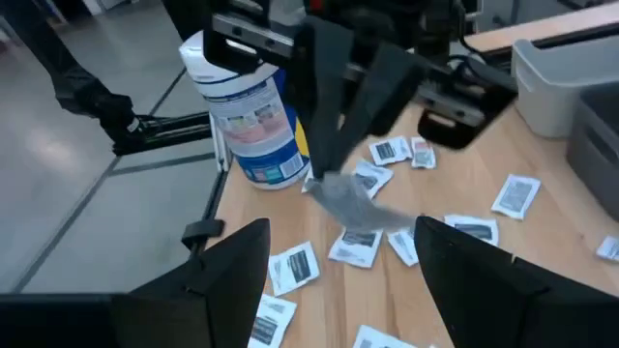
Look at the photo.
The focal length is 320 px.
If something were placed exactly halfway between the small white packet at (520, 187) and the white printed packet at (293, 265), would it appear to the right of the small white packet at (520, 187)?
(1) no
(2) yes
1
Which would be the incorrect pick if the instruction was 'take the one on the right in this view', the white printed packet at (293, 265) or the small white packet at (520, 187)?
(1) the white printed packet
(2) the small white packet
1
